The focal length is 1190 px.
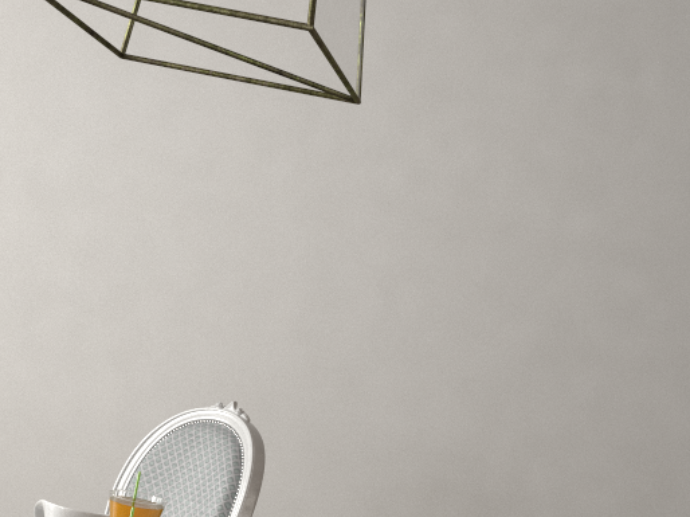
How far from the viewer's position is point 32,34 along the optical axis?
168 inches

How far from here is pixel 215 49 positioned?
4.39 feet

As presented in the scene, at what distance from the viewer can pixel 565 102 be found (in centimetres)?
396

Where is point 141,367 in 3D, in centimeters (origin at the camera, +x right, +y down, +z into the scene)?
(-69, 37, 410)

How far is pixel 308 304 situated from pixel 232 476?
198 centimetres

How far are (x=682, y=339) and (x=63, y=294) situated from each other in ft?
6.89

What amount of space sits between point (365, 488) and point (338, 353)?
1.50ft

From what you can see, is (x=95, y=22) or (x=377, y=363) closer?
(x=377, y=363)

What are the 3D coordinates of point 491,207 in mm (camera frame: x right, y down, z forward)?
(489, -169, 3958)

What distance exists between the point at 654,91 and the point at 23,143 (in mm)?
2157

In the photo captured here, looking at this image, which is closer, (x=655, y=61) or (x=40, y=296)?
(x=655, y=61)

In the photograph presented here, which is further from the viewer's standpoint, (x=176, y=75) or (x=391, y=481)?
(x=176, y=75)

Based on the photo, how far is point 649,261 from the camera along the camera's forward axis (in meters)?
3.86

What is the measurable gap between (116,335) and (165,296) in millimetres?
219

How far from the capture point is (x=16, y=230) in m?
4.22

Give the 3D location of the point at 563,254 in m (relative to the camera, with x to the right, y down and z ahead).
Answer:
(0.72, -0.01, 3.91)

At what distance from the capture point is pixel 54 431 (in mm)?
4124

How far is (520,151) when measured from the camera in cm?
396

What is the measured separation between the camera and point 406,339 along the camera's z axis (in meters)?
3.96

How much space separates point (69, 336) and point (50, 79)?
0.89m

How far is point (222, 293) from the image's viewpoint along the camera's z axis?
13.4 feet
